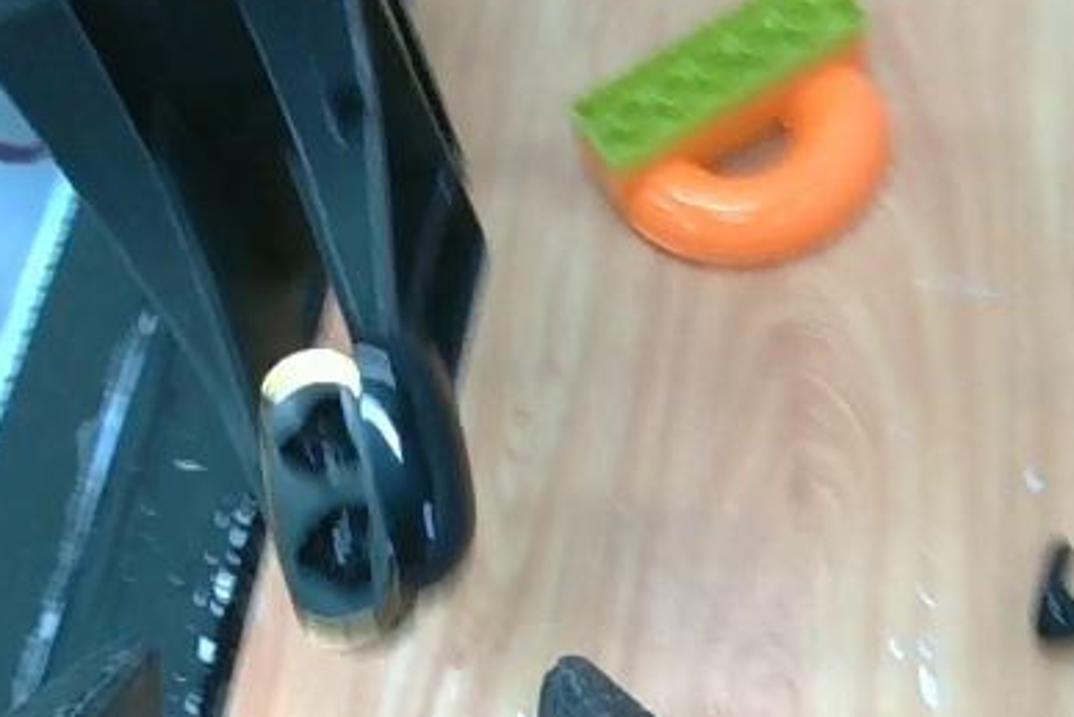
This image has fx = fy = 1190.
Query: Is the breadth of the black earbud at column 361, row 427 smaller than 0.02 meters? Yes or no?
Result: No.
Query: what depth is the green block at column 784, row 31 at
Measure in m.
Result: 0.393 meters.
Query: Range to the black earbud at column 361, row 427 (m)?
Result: 0.208 meters.
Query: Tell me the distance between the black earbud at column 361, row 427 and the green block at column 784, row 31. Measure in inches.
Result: 10.7 inches.
